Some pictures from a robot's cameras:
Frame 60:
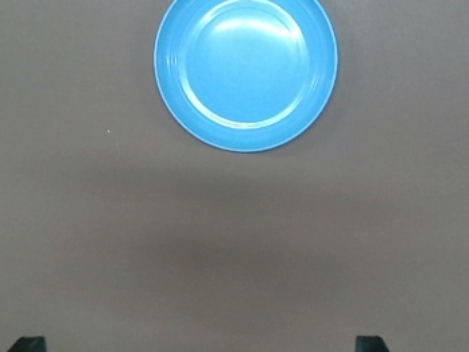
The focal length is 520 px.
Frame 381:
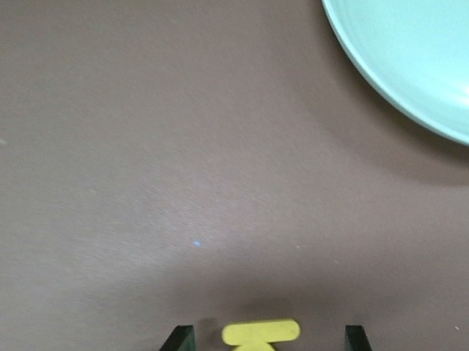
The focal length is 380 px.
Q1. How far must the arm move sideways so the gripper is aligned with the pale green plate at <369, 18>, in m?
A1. right 0.051

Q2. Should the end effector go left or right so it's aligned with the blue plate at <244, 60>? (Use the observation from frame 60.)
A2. right

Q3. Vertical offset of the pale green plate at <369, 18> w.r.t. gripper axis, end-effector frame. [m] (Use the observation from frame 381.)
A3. up 0.156

